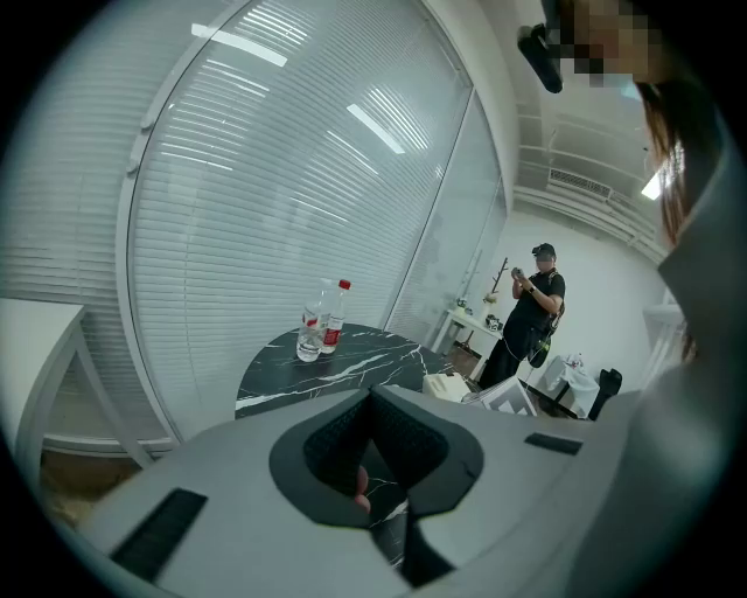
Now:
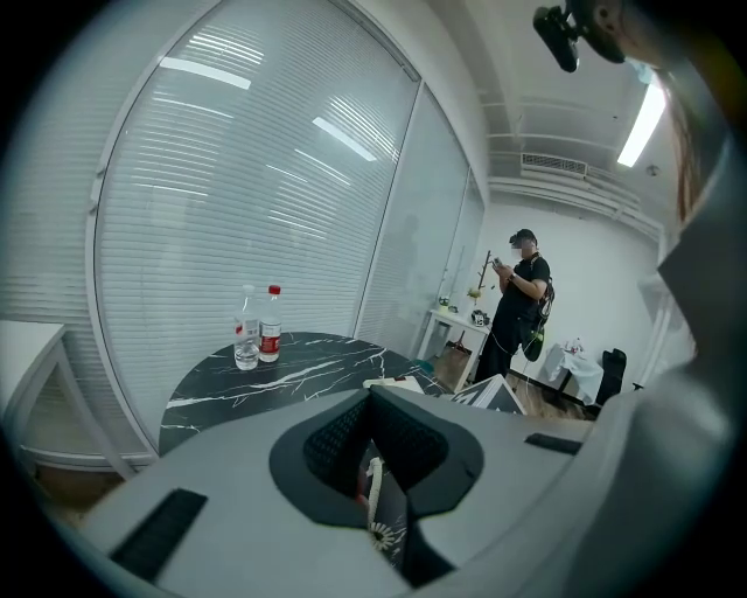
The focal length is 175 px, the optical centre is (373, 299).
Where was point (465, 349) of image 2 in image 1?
[471, 351]
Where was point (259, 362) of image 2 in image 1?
[320, 354]
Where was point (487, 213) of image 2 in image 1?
[508, 220]
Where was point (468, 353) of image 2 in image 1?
[475, 355]
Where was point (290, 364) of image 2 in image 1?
[346, 356]
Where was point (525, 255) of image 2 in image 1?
[543, 268]
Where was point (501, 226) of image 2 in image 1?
[519, 234]
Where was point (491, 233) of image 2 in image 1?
[510, 240]
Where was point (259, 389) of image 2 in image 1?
[328, 382]
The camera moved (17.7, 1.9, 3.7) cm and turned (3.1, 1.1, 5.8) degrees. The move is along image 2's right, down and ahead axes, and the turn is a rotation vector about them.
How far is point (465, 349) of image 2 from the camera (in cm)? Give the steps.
Same point in image 1: (471, 351)
Lens distortion: too large to triangulate
Depth by eye ≈ 266.1 cm
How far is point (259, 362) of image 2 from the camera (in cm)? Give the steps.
Same point in image 1: (320, 354)
Lens distortion: too large to triangulate
Depth by eye ≈ 44.1 cm
